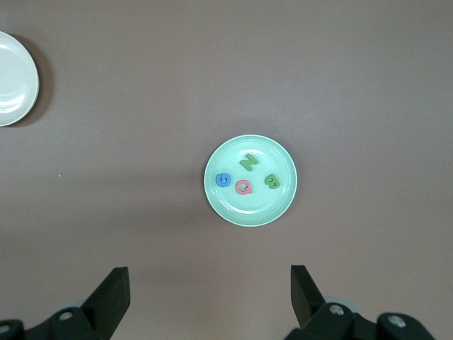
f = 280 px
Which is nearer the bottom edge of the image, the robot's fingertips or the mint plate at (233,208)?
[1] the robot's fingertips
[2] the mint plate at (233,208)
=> [1] the robot's fingertips
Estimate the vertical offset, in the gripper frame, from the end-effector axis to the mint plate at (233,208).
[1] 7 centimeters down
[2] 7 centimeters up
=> [1] 7 centimeters down
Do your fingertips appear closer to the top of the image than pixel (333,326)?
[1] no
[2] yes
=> [2] yes
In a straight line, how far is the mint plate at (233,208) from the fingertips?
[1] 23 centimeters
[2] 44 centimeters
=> [2] 44 centimeters
